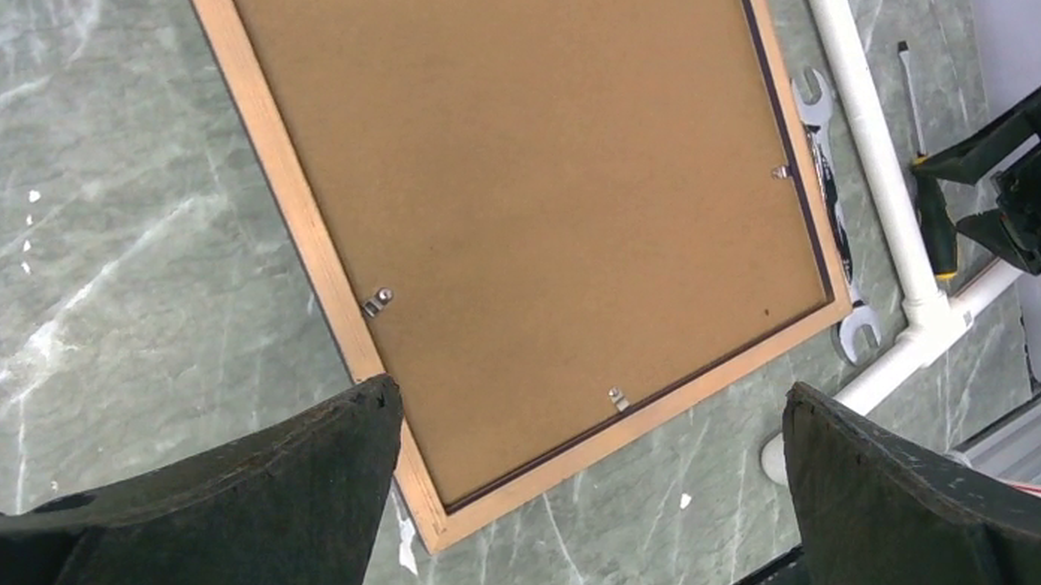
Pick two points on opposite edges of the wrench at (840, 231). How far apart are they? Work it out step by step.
Actual size ~ 20.2 cm
Edge pixels: (811, 69), (859, 330)
Apparent size = sqrt((859 - 811)**2 + (330 - 69)**2) = 265 px
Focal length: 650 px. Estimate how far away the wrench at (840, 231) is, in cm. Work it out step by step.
Depth = focal length * actual size / apparent size = 650 * 20.2 / 265 = 49.5 cm
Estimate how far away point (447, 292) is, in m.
0.339
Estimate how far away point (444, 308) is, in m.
0.338
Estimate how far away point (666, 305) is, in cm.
40.7
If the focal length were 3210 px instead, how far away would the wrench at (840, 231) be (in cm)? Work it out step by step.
Depth = focal length * actual size / apparent size = 3210 * 20.2 / 265 = 244.7 cm
